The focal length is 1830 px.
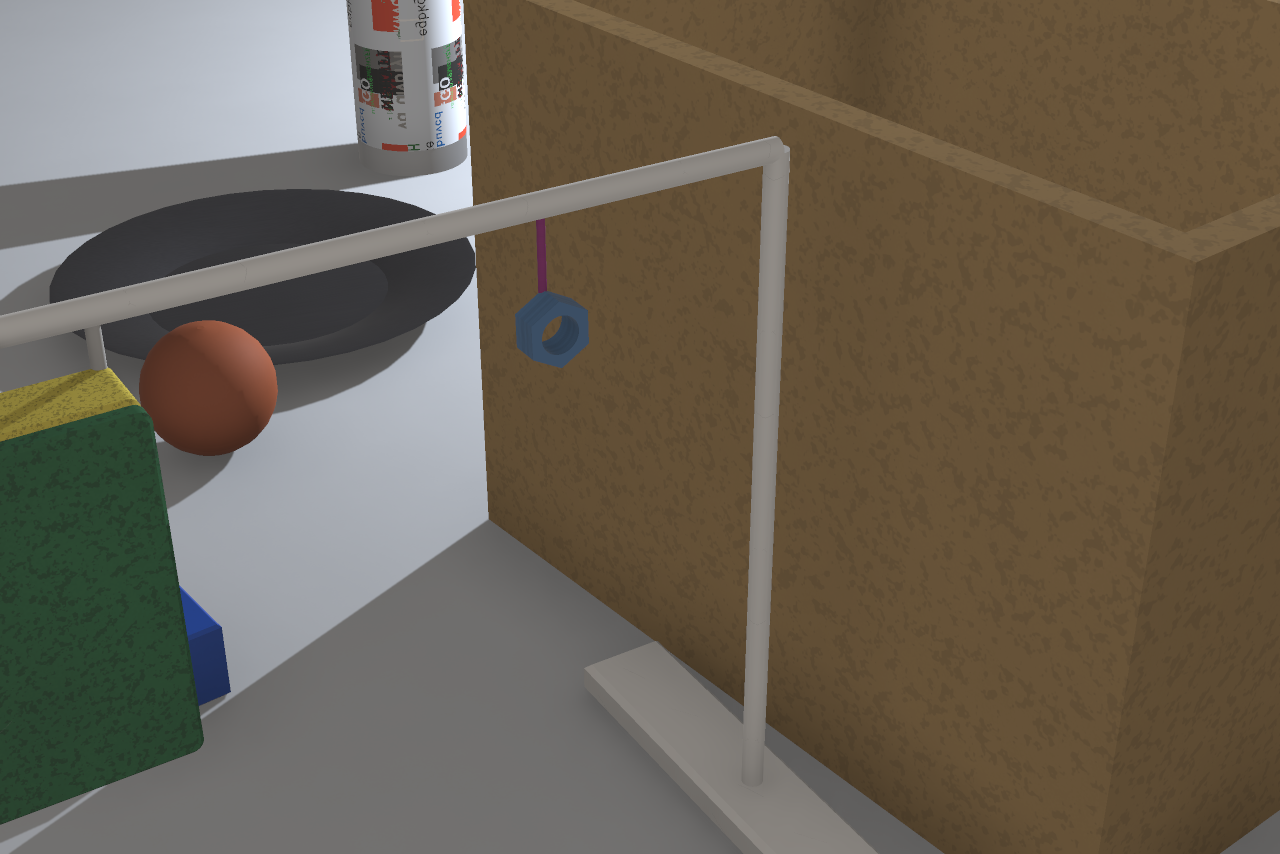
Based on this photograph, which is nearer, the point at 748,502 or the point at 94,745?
the point at 94,745

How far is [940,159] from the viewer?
47.6cm

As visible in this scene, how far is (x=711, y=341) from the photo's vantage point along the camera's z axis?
57.8cm

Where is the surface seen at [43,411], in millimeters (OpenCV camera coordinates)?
(-124, -3, 381)

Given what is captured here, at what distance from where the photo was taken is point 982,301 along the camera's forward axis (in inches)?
18.84

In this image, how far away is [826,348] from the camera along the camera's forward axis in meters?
0.534

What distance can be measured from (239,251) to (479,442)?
234mm

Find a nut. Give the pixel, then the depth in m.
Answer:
[564,338], 0.458 m

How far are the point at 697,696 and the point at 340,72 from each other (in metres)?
0.705

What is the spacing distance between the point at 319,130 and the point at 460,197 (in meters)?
0.141

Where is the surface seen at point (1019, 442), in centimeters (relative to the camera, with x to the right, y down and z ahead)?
(10.0, 0.4, 48.4)

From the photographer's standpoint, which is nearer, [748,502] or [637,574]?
[748,502]

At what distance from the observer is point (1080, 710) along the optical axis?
0.498m

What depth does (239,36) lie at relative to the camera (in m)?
1.269

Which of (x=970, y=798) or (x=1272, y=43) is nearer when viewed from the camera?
(x=970, y=798)

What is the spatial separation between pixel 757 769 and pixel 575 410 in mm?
152

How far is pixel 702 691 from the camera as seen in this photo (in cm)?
61.7

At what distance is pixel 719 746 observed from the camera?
593 mm
